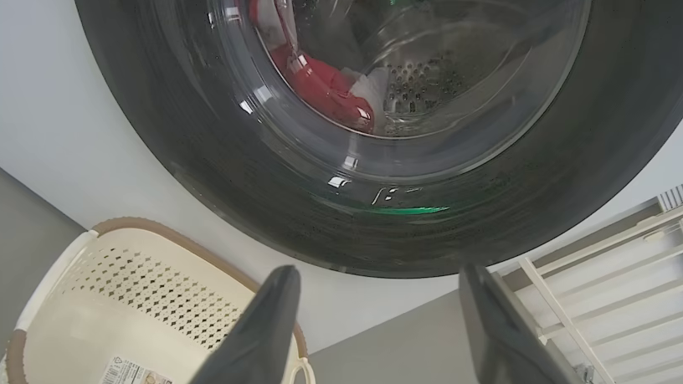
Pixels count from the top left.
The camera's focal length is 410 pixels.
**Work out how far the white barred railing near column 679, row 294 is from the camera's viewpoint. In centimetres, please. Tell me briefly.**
I'd estimate 142.4 centimetres.

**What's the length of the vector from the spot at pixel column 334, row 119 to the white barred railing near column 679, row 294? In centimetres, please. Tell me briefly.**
About 167.0 centimetres.

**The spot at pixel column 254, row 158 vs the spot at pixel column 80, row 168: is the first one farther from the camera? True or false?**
False

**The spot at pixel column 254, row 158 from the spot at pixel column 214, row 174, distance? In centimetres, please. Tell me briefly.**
Roughly 4.4 centimetres in a straight line.

